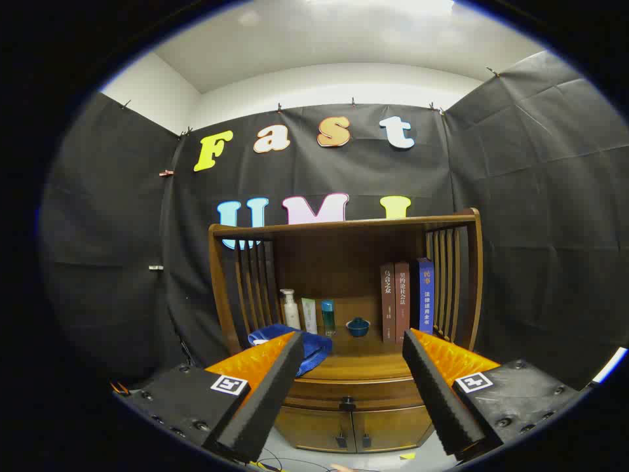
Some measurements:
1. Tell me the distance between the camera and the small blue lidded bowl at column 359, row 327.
56.8 cm
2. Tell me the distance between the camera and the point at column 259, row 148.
128.2 cm
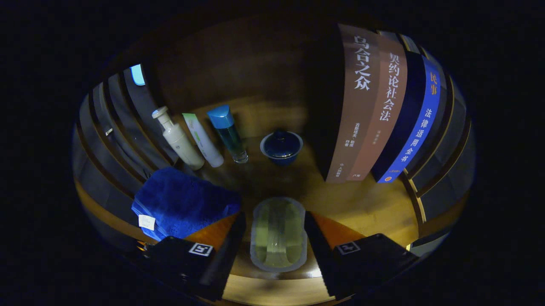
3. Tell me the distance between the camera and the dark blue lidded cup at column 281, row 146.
22.9 cm
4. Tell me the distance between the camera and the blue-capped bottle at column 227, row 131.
21.9 cm
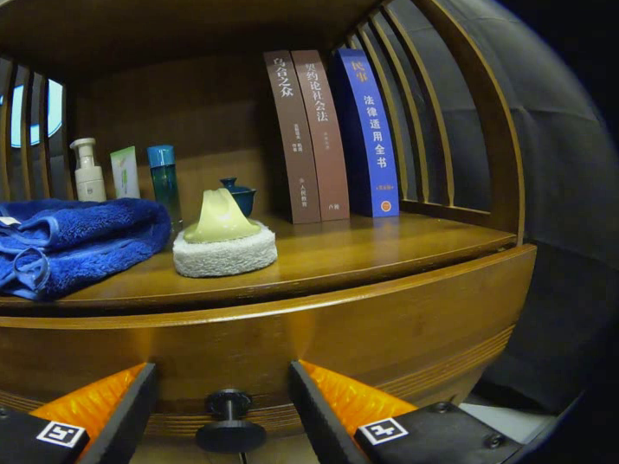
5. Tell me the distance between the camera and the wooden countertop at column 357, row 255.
19.6 cm
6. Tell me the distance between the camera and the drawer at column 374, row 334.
13.9 cm
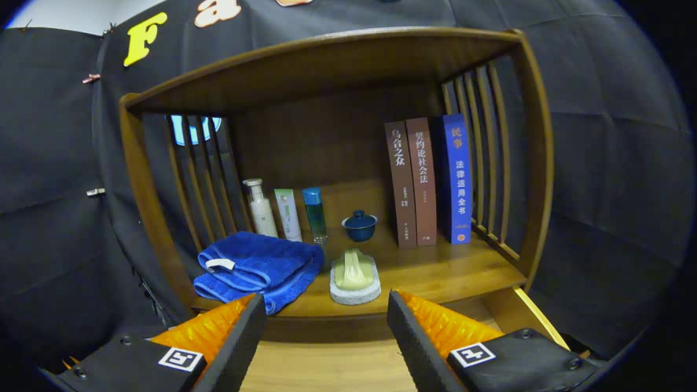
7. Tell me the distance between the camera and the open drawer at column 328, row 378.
29.8 cm
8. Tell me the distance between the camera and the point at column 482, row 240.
44.6 cm
